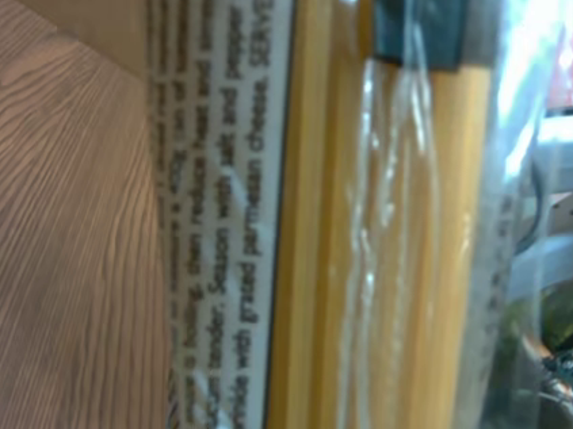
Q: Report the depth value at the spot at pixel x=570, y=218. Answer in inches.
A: 13.7 in
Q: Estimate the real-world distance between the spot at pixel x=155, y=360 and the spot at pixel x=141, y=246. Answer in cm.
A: 13.8 cm
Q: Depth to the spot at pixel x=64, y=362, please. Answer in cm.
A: 33.6 cm
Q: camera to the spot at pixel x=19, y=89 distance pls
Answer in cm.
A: 54.3 cm
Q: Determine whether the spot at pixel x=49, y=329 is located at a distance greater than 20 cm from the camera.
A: Yes
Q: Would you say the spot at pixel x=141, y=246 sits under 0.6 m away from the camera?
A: Yes
